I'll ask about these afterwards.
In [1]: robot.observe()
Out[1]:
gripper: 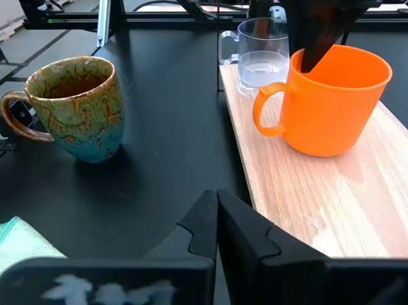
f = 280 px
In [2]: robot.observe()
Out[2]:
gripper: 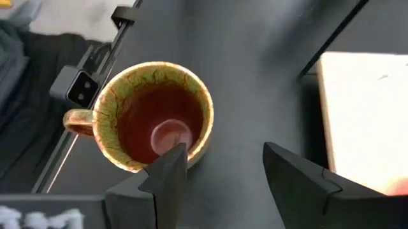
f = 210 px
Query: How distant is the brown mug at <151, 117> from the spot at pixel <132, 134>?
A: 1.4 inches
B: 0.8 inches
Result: A
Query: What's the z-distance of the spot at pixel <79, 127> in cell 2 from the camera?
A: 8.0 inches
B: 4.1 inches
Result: A
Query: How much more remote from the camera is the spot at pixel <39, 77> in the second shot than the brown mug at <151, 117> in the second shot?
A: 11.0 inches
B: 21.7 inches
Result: A
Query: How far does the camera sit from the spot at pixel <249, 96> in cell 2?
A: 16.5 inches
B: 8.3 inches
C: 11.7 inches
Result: C
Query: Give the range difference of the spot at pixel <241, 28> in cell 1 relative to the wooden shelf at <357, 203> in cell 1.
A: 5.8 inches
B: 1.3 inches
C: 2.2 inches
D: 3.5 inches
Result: D
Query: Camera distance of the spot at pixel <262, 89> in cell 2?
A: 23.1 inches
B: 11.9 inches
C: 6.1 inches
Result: B
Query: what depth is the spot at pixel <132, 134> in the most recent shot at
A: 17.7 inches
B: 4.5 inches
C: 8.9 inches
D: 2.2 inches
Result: C
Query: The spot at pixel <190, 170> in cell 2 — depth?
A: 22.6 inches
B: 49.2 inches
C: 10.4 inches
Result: C
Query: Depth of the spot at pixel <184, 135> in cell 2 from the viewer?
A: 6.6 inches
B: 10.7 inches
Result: B
